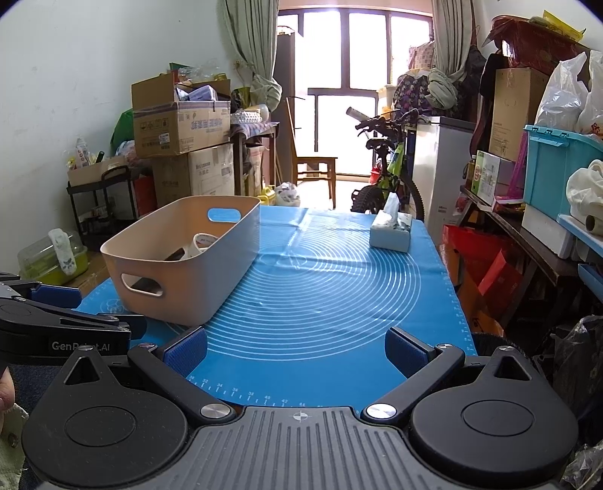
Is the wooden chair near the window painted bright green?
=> No, it's brown.
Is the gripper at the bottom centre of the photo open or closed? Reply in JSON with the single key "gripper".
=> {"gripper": "open"}
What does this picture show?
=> A gripper faces a table with a blue mat, a beige plastic bin and a tissue box on it, in a cluttered room with cardboard boxes, a bicycle, a wooden chair and a bright window behind.
Looking at this photo, what's the depth of the blue mat near 320,287? Use inches. No need to be exact.
=> 19 inches.
